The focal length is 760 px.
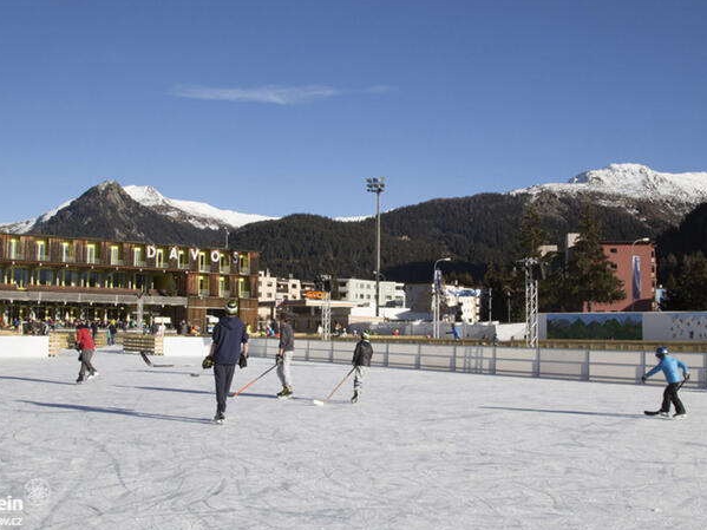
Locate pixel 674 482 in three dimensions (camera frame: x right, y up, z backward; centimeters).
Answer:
(330, -223, -790)

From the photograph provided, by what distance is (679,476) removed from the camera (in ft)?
27.0

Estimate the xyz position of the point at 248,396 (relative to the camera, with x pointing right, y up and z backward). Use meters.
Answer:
(-2.24, -2.80, -16.12)

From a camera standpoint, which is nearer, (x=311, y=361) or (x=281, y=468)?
(x=281, y=468)

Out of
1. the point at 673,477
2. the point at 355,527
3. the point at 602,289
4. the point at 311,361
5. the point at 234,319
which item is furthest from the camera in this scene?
the point at 602,289

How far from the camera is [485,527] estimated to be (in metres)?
6.05

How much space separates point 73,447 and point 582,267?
2681 inches

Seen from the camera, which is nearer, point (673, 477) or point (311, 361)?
point (673, 477)

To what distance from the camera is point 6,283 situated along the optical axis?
78.2 metres

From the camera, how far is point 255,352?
3831cm

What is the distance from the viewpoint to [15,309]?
7808cm

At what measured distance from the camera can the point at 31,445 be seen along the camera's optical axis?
9252mm

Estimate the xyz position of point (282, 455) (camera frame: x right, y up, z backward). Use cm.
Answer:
(-84, -226, -900)

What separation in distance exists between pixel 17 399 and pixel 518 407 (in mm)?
9718

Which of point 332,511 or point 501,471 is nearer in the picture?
point 332,511

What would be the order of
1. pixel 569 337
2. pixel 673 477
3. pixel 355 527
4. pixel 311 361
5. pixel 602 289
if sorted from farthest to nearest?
pixel 602 289 → pixel 569 337 → pixel 311 361 → pixel 673 477 → pixel 355 527

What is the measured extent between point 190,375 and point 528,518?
17784 millimetres

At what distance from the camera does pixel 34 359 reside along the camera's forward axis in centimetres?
3060

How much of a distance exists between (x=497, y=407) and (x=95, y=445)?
322 inches

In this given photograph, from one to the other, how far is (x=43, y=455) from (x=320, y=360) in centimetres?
2501

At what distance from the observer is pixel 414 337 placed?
58684mm

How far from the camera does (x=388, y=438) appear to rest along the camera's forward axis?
1046 cm

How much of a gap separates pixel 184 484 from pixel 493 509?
9.58 ft
